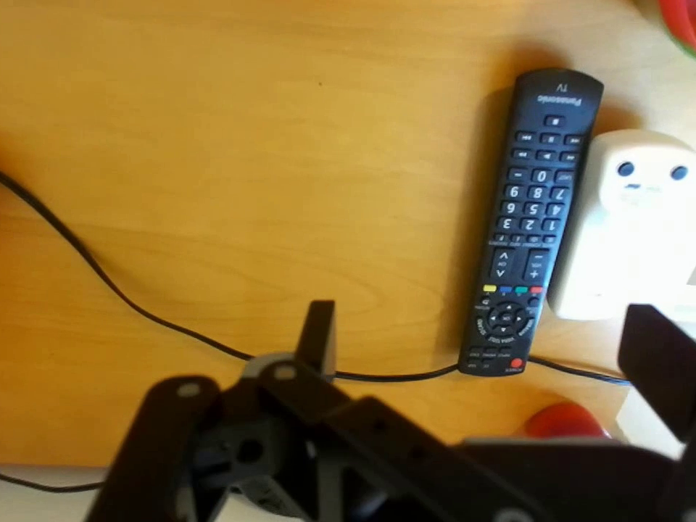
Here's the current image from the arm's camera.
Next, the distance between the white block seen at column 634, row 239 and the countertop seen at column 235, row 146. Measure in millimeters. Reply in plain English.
I get 251 mm.

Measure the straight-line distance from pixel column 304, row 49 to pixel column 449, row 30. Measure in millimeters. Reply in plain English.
Estimated: 80 mm.

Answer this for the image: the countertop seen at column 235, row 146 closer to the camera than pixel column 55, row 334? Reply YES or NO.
YES.

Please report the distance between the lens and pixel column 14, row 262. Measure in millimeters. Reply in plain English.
I'd say 347 mm.

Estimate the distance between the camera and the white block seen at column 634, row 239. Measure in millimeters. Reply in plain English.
Roughly 324 mm.

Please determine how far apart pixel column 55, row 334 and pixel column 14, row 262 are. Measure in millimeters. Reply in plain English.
roughly 58 mm

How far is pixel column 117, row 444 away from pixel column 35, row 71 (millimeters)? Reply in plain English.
About 285 mm.

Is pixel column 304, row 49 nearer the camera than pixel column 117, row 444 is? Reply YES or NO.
YES.

